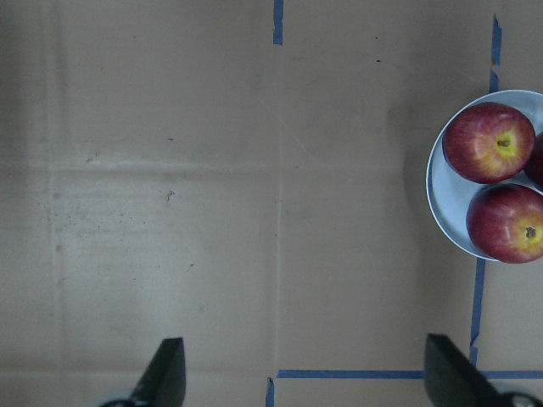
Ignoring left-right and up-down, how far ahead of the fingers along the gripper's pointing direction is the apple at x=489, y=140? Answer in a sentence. The axial distance from the jaws to the apple at x=489, y=140 is 212 millimetres.
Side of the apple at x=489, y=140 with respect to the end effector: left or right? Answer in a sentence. With respect to the fingers, the apple at x=489, y=140 is located on the right.
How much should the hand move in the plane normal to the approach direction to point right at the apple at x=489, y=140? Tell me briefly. You'd move 185 millimetres right and 93 millimetres up.
